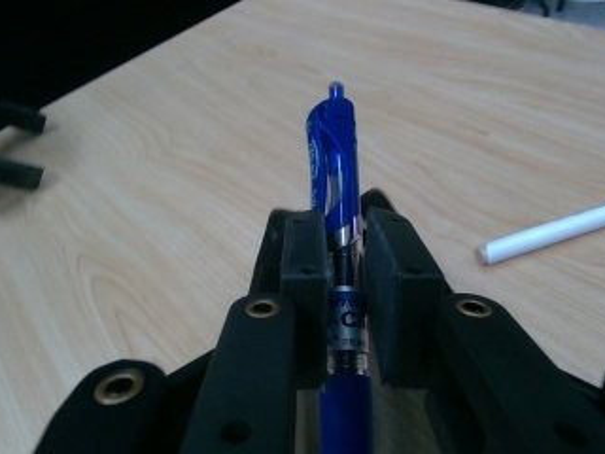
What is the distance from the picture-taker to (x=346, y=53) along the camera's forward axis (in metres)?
0.431

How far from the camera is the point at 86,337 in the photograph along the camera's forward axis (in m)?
0.260

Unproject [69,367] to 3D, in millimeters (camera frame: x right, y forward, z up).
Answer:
(-141, 248, -85)

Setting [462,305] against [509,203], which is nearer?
[462,305]

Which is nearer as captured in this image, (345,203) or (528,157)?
(345,203)

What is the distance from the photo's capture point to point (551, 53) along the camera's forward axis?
1.219 ft

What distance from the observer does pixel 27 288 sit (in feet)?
0.967

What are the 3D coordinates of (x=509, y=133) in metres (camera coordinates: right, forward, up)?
(0.159, 0.314, 0.072)

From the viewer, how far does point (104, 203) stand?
1.120 feet

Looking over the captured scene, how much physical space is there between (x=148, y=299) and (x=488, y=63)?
0.355 meters

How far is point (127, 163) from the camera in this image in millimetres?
370

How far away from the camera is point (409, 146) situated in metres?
0.323

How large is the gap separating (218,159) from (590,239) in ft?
0.905

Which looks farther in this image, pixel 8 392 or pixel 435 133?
pixel 435 133

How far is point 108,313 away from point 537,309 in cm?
26.0

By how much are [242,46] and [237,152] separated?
195 mm

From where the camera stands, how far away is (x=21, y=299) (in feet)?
0.948

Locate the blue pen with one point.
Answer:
(331, 165)
